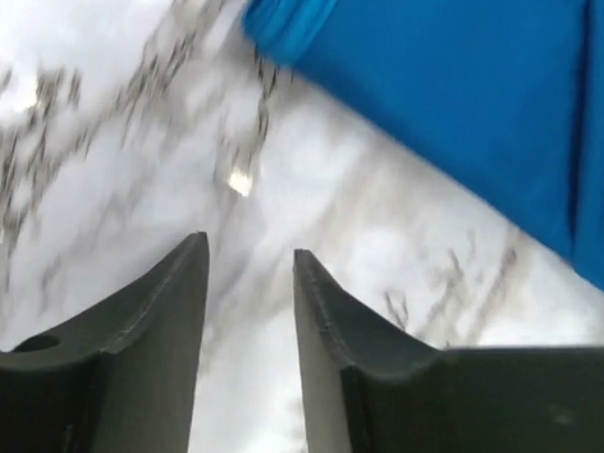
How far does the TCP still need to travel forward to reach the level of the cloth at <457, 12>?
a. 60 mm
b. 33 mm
a
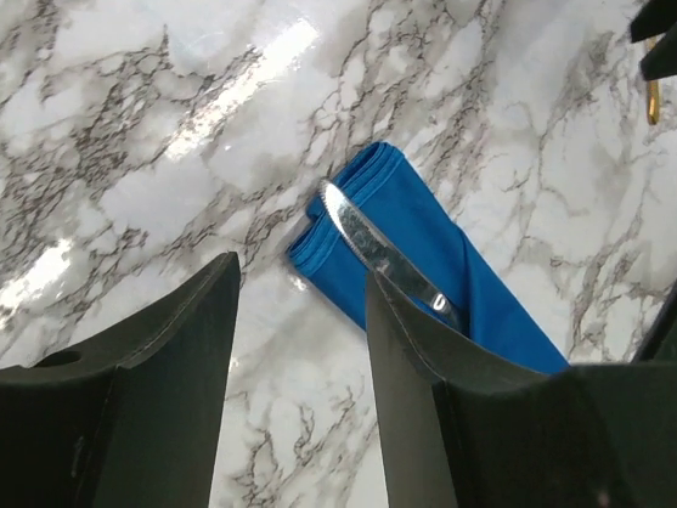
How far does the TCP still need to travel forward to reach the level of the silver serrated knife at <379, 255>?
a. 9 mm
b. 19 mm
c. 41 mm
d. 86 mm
d
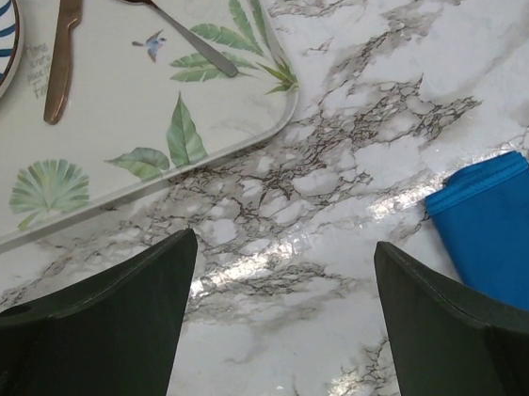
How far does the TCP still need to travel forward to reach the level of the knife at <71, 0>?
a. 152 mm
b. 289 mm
b
